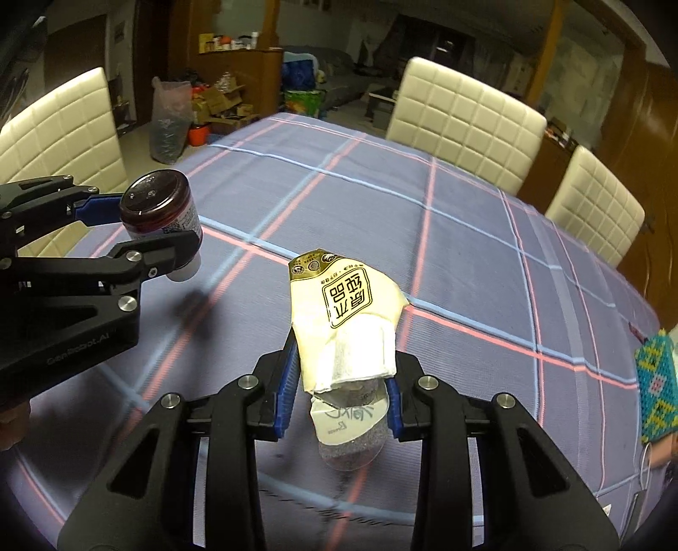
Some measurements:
Q: Is the surface at (137, 365) at less than 300 millimetres from the camera? Return a boolean.
A: True
Q: how far is the surface at (137, 365) from the surface at (144, 299) in real life
Report lengths in millimetres.
A: Roughly 59 millimetres.
Q: Which lies at a shorter distance from the camera: the surface at (246, 196) or the surface at (322, 284)?
A: The surface at (322, 284).
Q: Tell me if the surface at (398, 340) is farther away than the surface at (167, 107). Return a boolean.
A: False
Q: How far does the surface at (144, 299) lie from the point of view of this shot? Report lengths in millimetres.
A: 173 millimetres or so.
Q: The surface at (133, 185) is less than 70 millimetres from camera, true? Return a boolean.
A: False
